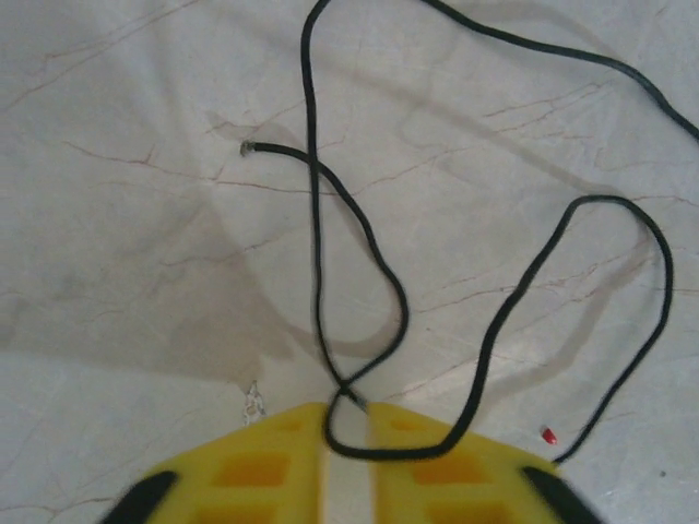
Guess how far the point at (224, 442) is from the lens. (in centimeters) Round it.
7
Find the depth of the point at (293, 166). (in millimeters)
94
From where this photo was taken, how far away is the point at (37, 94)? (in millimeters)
86
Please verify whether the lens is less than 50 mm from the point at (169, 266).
no
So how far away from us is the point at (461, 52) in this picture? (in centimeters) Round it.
10
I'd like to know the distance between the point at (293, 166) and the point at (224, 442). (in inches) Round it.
2
